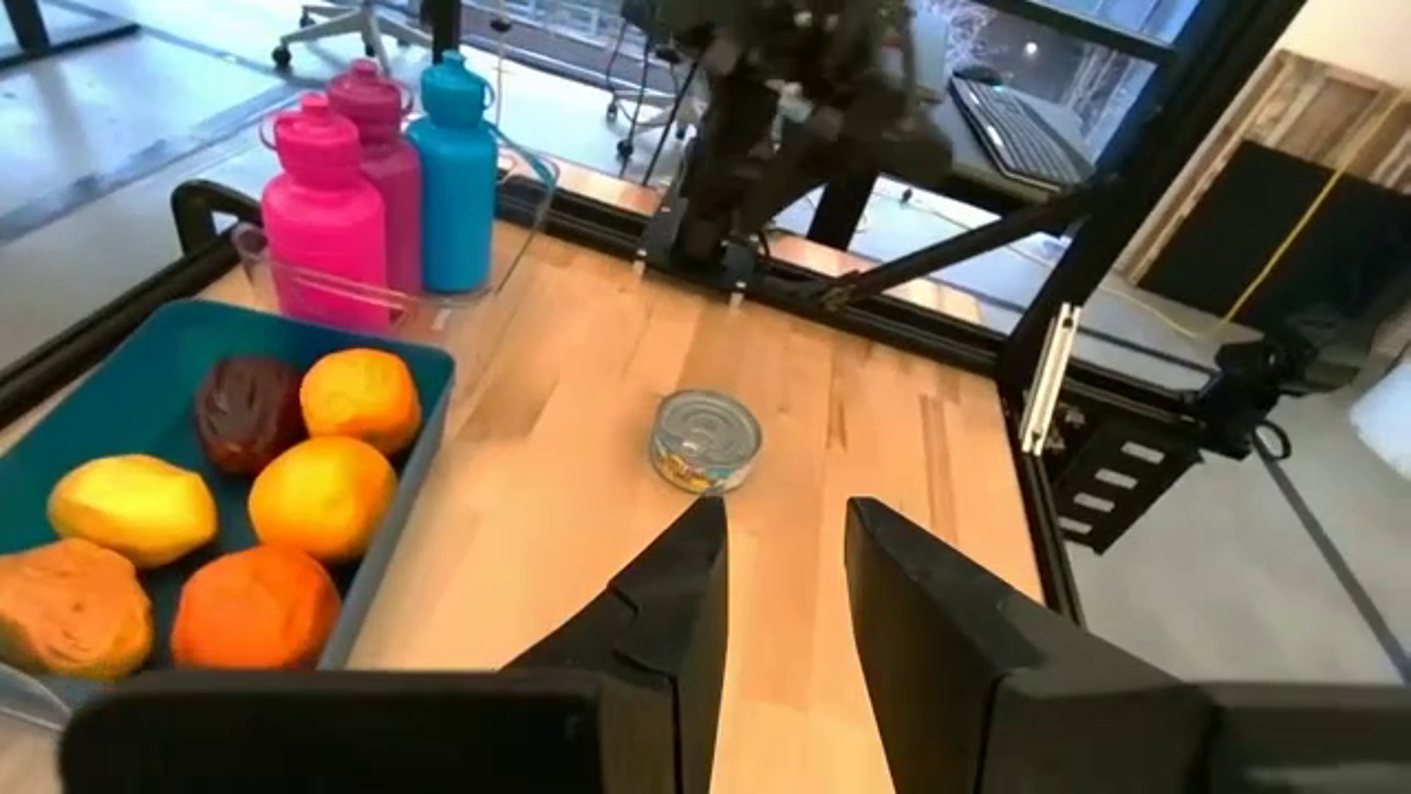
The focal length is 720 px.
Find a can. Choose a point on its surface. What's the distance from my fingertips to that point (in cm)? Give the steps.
Where the fingertips would meet: pixel (778, 531), depth ≈ 11.0 cm
Can: pixel (706, 437), depth ≈ 55.7 cm
Ahead = object depth - fingertip depth = 55.7 - 11.0 = 44.7 cm
Right of the fingertips ≈ -1.5 cm
Down from the fingertips ≈ 0.5 cm
Total distance = √(ahead² + right² + down²) = √(44.7² + (-1.5)² + 0.5²) = 44.7 cm
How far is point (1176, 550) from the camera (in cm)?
220.5
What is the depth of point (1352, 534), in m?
2.550
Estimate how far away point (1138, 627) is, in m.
1.905
